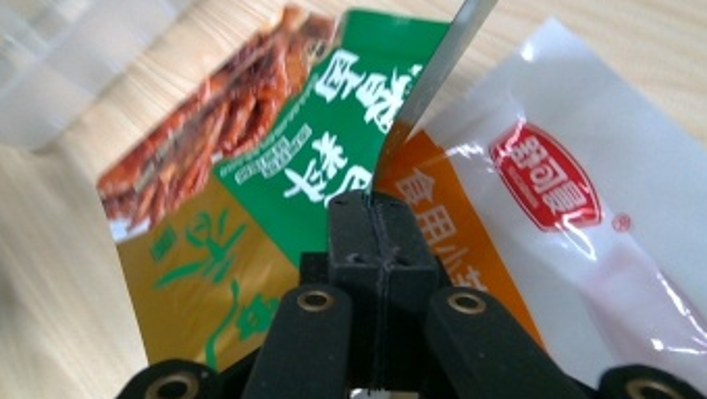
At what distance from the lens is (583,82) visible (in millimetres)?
153

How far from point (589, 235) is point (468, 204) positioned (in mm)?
38

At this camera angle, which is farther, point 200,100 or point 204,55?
point 204,55

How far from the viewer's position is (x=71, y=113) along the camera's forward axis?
272 millimetres

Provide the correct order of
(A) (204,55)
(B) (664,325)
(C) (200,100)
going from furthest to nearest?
(A) (204,55) → (C) (200,100) → (B) (664,325)

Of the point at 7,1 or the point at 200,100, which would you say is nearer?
the point at 200,100

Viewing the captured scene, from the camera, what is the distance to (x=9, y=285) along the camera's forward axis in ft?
0.805

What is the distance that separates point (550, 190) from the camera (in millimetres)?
150

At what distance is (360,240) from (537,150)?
0.097 meters

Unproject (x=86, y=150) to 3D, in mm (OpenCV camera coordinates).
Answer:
(-168, -31, 271)

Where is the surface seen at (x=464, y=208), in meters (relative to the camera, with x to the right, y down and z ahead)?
(0.038, 0.003, 0.161)

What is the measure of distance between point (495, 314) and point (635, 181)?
0.304 ft

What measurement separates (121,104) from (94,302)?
0.414 ft

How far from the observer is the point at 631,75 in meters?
0.211

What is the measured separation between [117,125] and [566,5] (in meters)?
0.263

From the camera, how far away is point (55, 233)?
252 mm

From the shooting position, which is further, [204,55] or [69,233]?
[204,55]

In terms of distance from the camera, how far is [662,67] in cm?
21.0

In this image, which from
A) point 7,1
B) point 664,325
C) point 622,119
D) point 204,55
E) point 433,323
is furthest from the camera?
point 7,1

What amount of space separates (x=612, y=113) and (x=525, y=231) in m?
0.045

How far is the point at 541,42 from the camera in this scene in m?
0.165

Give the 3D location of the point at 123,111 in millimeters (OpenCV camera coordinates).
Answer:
(-147, -56, 277)

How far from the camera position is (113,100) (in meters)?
0.282
